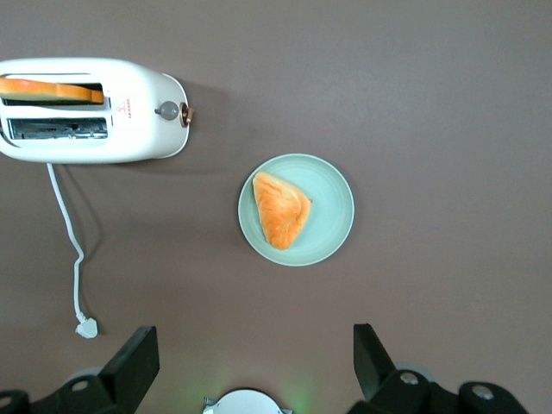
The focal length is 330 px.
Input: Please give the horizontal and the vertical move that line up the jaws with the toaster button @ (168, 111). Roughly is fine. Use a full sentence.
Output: To center the toaster button @ (168, 111) on the tool axis, the gripper moves 135 mm left and 141 mm up.
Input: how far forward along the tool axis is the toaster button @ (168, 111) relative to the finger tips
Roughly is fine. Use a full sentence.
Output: The axial distance from the jaws to the toaster button @ (168, 111) is 291 mm.
